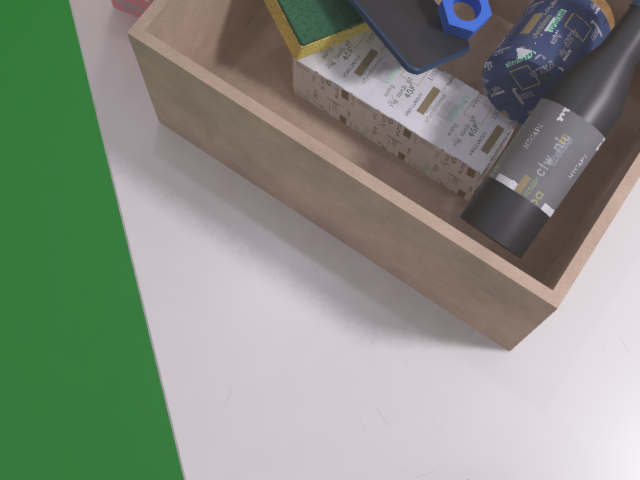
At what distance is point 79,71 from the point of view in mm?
1820

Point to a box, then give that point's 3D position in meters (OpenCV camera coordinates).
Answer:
(407,110), at (0.079, -0.116, 0.833)

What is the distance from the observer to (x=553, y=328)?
0.850m

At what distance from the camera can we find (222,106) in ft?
2.476

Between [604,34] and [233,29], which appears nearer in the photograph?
[604,34]

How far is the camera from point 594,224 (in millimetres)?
701

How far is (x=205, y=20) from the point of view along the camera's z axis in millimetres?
839

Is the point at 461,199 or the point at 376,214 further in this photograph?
the point at 461,199

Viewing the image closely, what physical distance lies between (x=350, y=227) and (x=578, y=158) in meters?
0.206

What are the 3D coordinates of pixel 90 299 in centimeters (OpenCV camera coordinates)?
(-41.7, 10.8, 168.2)

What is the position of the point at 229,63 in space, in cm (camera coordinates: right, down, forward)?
(-9.0, -17.6, 92.4)

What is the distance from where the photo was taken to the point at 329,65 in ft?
2.775

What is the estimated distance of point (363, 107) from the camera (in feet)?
2.778

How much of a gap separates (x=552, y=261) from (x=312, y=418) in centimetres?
26.7

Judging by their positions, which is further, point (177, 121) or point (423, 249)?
point (177, 121)

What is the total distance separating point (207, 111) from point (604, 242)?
39.1cm

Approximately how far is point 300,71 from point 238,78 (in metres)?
0.084

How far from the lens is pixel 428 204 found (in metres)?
0.881
